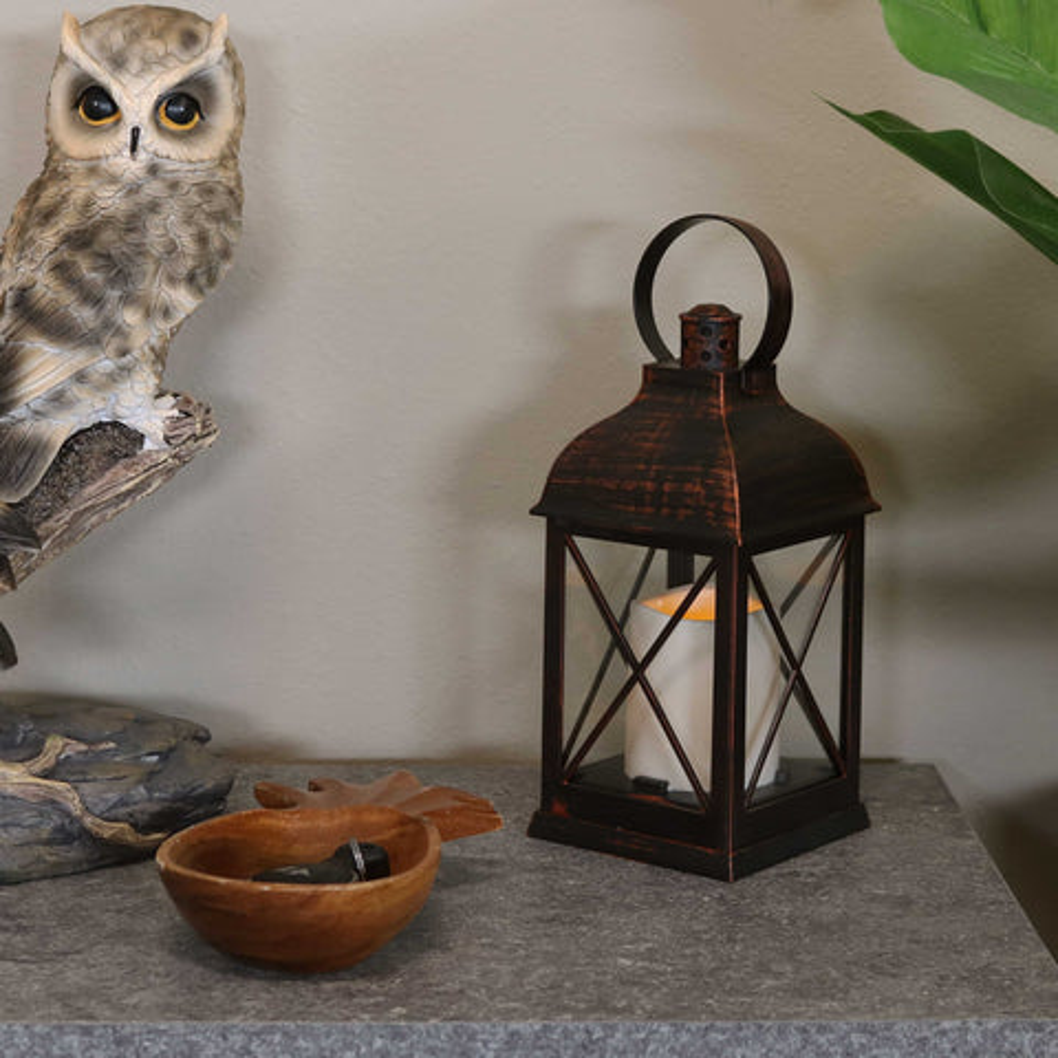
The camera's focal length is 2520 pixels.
Edge to edge, how wide is the lantern at [702, 605]? Tell me briefly.
Probably around 120 mm.

How much length does the white pillar candle at [695, 691] have? Tell me briefly.
Estimated 78 mm.

narrower than 30 mm, the metal ring on lantern top at [770, 274]?
no

Longest dimension, the lantern at [702, 605] vs the lantern foot at [697, 856]: which is greater? Tell me briefly.
Looks like the lantern.

Tell me how far into the scene the lantern foot at [697, 856] sits, measured from the camera. Tell me briefly.
Roughly 960 mm from the viewpoint.

distance from the carved wooden bowl at [311, 838] to the lantern at [702, 605]? Answer in a sentence.
It's about 177 mm.

What's the minimum gripper opening that fits around the white pillar candle at [695, 691]? Tell me briefly.
About 54 mm, judging by the image.

